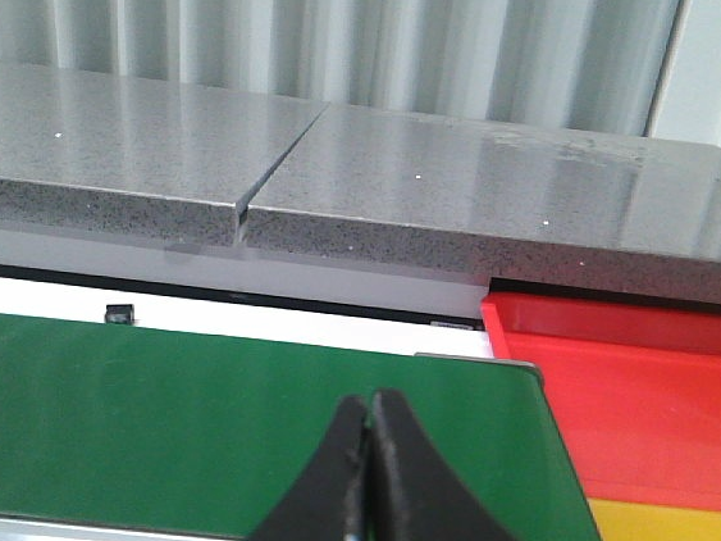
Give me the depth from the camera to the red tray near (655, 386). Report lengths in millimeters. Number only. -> 503
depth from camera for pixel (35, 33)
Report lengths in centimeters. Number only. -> 101.6
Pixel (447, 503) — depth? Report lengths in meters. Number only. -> 0.077
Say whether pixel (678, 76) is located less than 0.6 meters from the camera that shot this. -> no
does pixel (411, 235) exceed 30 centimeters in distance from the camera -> yes
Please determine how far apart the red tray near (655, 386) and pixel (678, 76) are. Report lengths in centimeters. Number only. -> 67.0
